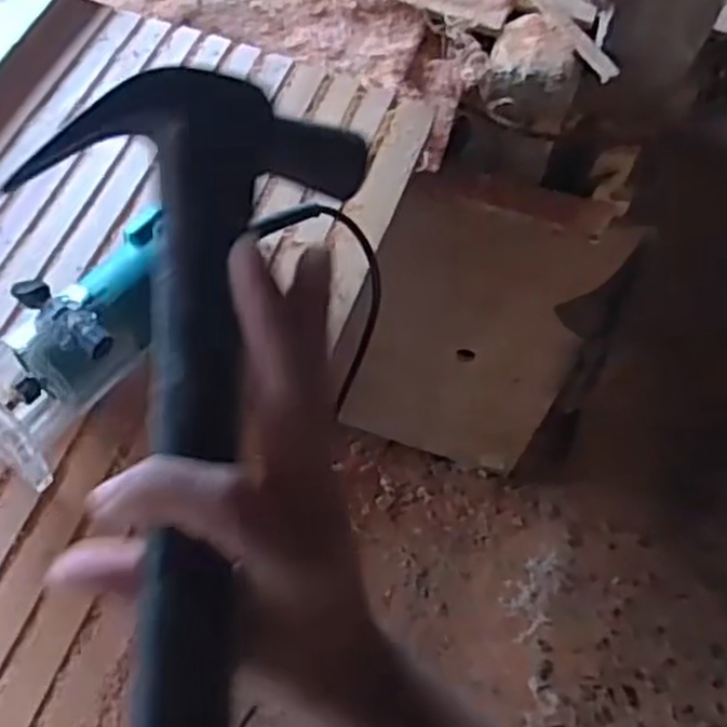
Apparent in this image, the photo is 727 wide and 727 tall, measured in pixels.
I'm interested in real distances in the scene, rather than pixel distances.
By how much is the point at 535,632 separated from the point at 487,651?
0.083 metres

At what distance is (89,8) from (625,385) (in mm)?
1410

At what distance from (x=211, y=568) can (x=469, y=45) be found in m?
0.759

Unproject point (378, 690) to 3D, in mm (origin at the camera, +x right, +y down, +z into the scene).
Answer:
(3, 124, 313)

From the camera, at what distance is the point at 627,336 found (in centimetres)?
185.5

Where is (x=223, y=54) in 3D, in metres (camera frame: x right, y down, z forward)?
(-0.133, -0.280, 0.743)

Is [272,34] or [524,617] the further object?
[524,617]

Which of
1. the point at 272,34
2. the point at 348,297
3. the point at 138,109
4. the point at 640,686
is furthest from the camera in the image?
the point at 640,686

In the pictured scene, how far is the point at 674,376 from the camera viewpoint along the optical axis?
179.5cm

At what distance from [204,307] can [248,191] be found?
44 mm

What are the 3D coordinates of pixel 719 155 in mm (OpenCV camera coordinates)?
(696, -418, 1791)

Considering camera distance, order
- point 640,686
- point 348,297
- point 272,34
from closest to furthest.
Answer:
point 348,297 < point 272,34 < point 640,686

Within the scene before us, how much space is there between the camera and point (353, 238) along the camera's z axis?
2.120ft

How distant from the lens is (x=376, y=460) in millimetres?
1547

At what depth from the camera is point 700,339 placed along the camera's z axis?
1.778 meters

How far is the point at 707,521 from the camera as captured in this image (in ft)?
5.362

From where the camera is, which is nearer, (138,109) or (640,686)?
(138,109)

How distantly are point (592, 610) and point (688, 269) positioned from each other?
74.4 centimetres

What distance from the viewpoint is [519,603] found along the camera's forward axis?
1430mm

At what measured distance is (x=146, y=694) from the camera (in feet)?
0.807

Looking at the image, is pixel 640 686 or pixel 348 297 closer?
pixel 348 297

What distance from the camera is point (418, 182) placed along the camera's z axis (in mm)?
968

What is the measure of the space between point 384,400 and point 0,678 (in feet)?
3.199
